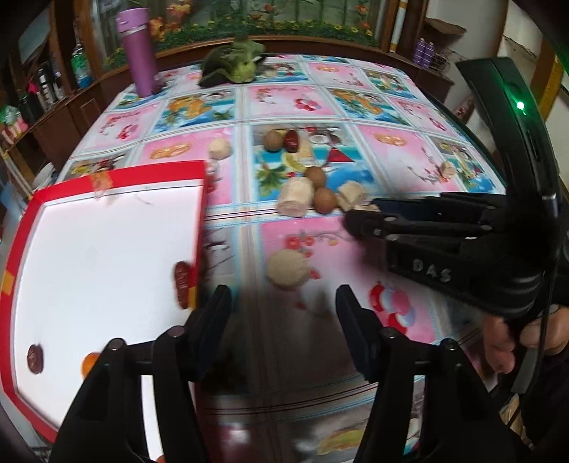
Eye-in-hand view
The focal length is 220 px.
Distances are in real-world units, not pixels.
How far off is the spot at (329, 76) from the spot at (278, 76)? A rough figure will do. about 11 cm
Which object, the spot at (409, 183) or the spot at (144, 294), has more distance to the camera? the spot at (409, 183)
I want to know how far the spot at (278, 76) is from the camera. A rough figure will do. about 36 cm
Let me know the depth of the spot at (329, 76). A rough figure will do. about 38 cm
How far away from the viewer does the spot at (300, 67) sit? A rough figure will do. about 39 cm
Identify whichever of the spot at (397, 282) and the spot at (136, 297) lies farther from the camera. the spot at (397, 282)
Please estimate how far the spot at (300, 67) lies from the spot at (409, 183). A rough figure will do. about 38 cm
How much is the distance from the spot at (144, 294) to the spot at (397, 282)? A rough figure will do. about 19 cm
